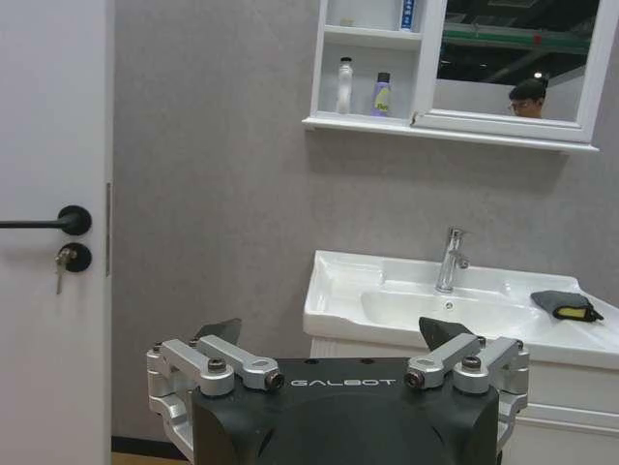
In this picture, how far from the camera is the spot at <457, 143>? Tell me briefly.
108.1 cm.
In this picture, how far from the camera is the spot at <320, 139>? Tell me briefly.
110.3 cm.
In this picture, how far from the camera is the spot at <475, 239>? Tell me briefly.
109.9 cm.
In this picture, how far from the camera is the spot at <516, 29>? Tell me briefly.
89.2 cm.
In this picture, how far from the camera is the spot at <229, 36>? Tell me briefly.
106.7 cm.
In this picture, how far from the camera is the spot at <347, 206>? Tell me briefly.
112.8 cm.
